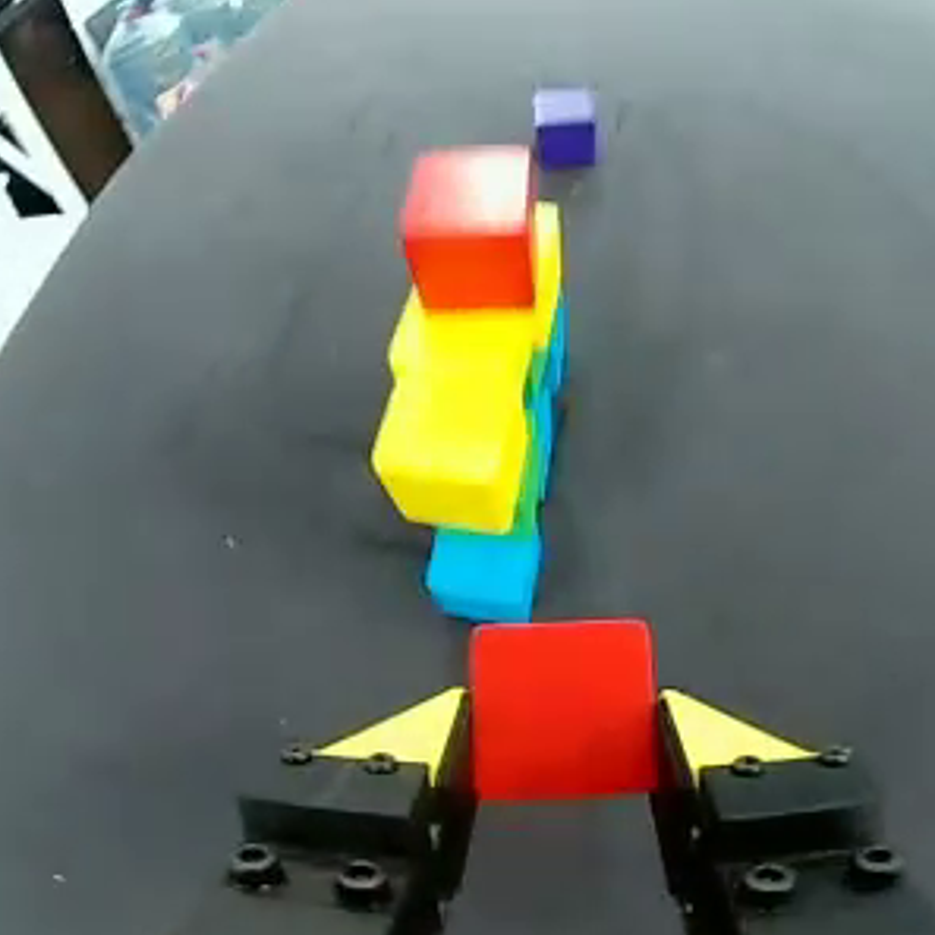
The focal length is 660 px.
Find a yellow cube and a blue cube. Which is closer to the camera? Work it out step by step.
Yellow cube: pixel (451, 442), depth: about 15.3 cm
Blue cube: pixel (480, 574), depth: about 19.9 cm
Depths: 15.3 < 19.9
Answer: yellow cube
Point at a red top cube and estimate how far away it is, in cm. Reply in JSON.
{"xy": [464, 221], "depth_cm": 14.6}
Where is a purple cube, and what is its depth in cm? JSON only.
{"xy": [565, 111], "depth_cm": 30.9}
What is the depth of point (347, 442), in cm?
25.8
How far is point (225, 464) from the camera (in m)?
0.255
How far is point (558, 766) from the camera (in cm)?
10.1
